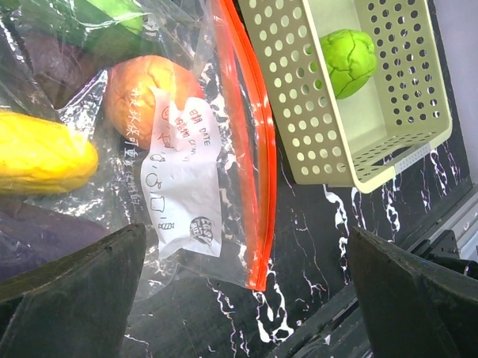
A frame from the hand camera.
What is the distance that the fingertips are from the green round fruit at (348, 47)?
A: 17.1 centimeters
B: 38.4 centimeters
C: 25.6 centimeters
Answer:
C
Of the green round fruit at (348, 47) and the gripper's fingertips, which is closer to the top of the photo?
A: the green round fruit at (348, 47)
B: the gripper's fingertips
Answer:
A
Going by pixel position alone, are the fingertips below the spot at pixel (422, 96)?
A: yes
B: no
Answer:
A
